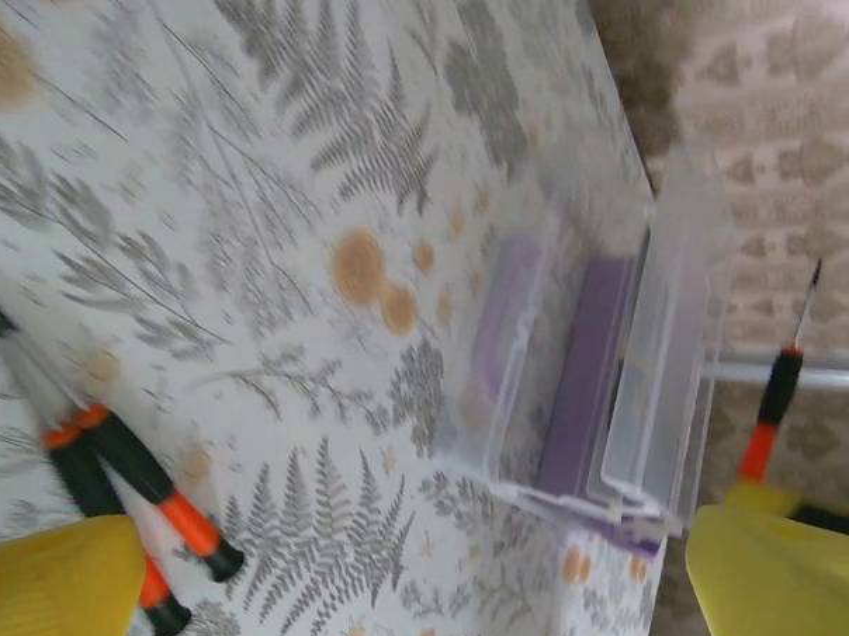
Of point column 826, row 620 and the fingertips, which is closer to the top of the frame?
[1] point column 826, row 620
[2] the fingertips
2
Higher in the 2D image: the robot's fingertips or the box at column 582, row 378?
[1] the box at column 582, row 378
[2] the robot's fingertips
1
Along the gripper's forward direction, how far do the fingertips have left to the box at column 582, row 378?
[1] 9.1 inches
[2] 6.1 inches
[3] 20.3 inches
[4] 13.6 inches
4
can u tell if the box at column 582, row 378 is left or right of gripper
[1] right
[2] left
1
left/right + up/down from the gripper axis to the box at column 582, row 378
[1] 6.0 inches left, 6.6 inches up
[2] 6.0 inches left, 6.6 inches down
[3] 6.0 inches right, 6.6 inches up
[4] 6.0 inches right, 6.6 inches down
4
